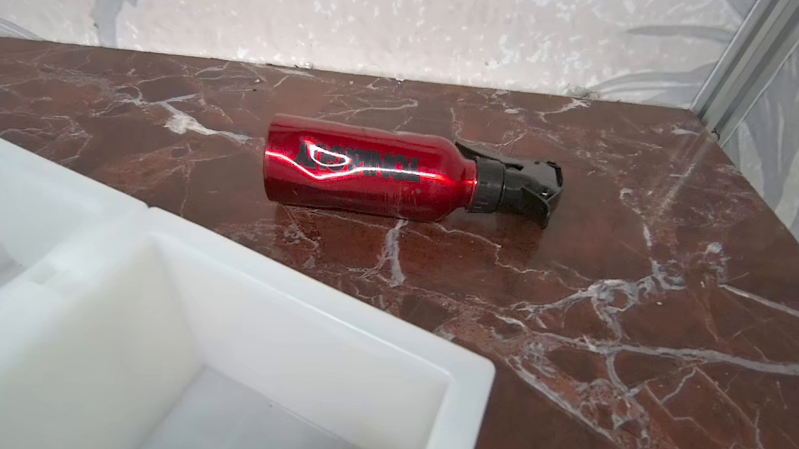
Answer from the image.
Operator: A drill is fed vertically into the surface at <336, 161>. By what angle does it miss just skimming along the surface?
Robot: 43°
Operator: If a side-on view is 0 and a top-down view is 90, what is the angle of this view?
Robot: 42°
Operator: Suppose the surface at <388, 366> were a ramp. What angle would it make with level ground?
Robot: 87°
